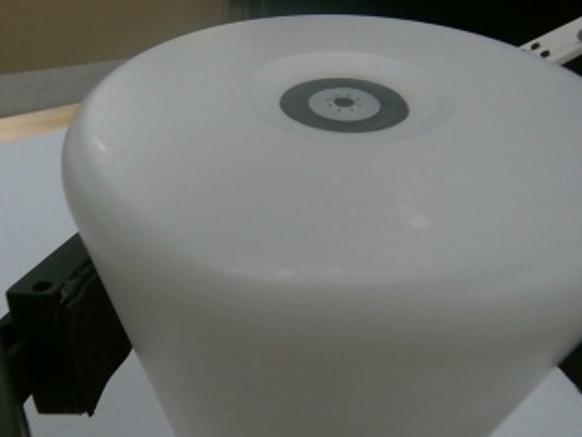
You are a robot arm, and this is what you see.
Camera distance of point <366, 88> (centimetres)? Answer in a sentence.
From where the picture was taken, point <366, 88> is about 7.7cm away.
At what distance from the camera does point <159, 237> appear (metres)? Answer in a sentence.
Seen from the camera, point <159, 237> lies at a depth of 0.051m.
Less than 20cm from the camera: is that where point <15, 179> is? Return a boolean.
false
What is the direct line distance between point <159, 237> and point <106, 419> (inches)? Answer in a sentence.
Point <159, 237> and point <106, 419> sit about 6.3in from each other.
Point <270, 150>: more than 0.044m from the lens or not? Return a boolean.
true
